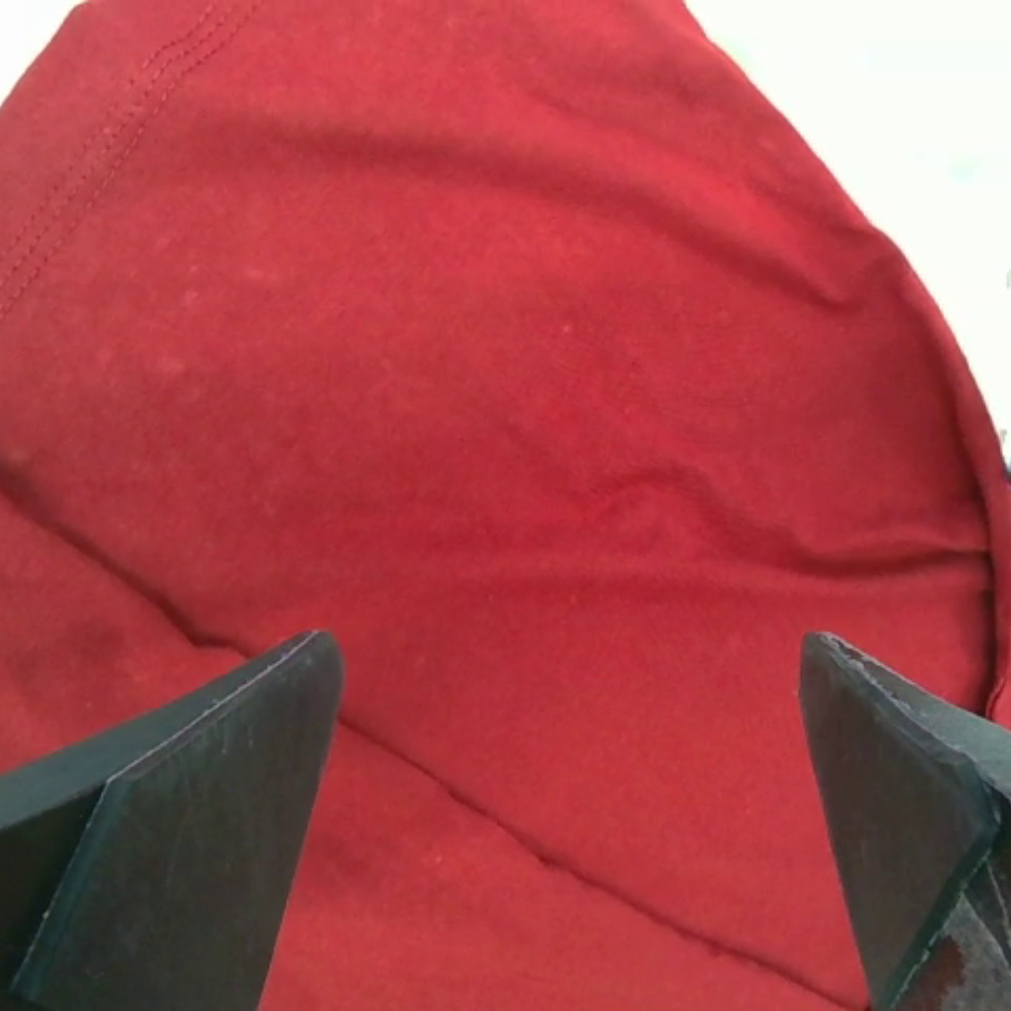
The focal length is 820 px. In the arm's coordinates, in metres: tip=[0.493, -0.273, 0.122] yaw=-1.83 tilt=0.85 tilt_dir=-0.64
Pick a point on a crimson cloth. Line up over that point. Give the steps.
Crimson cloth: at (456, 335)
Spot straight below the gripper: (443, 571)
Gap right in the picture ≈ 0.005 m
Gap up in the picture ≈ 0.068 m
Picture right, in the arm's axes = (cos(yaw), sin(yaw)) = (cos(-1.83), sin(-1.83)) = (-0.256, -0.967)
Picture up, in the arm's axes = (-sin(yaw), cos(yaw)) = (0.967, -0.256)
Move = gap right × picture right + gap up × picture up = 0.005 × (-0.256, -0.967) + 0.068 × (0.967, -0.256) = (0.064, -0.022) m
Target = tip + move = (0.493, -0.273) + (0.064, -0.022) = (0.557, -0.295) m
Distance to move = √(0.064² + (-0.022)²) = 0.068 m
Lined up before moving (within 0.02 m)? 0.068 ≥ 0.02, so no
